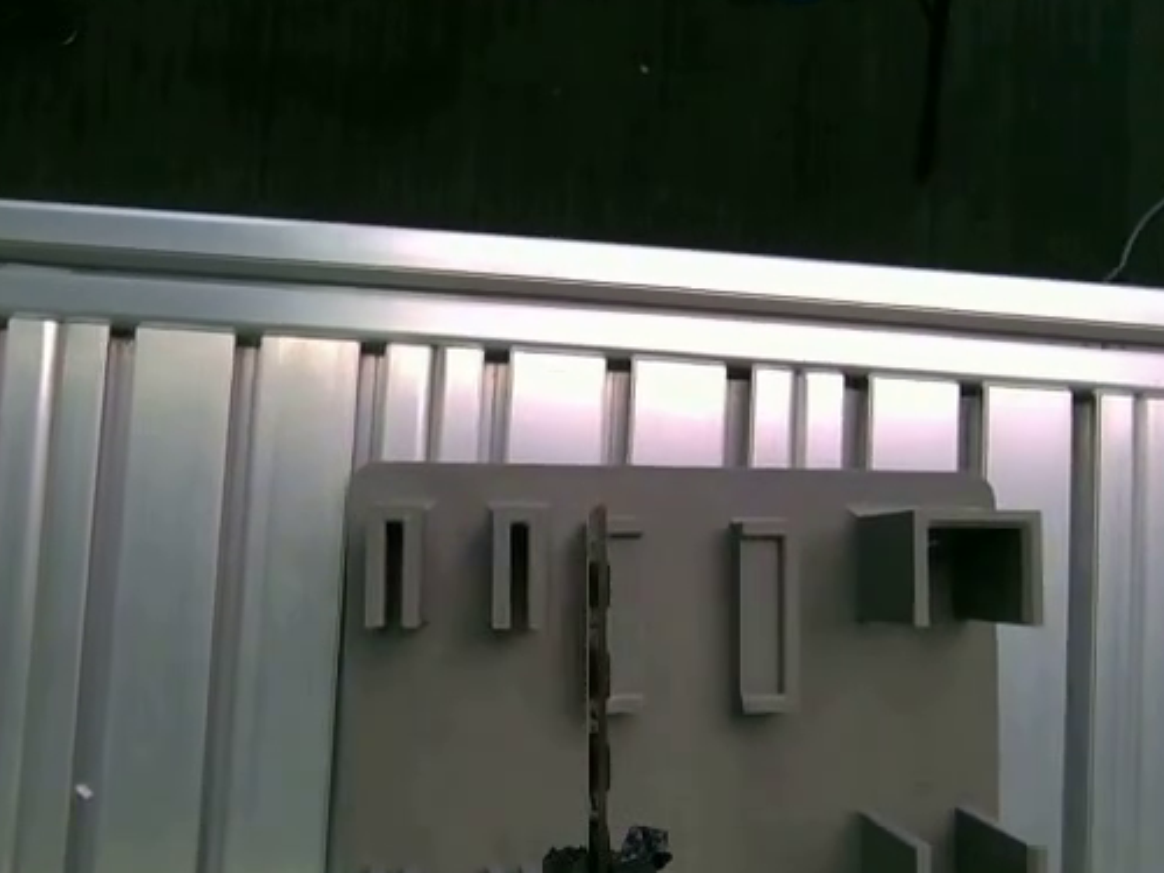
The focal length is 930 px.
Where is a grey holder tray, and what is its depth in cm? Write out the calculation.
Location: (804, 643)
Opposite edges: (341, 717), (995, 728)
Apparent size = √((995 - 341)² + (728 - 717)²) = 654 px
Physical size ≈ 20.7 cm
Depth = focal length · physical size / apparent size = 930 · 20.7 / 654 = 29.4 cm
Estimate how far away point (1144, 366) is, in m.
0.310
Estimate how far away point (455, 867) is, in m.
0.281
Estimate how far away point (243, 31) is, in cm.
110.6
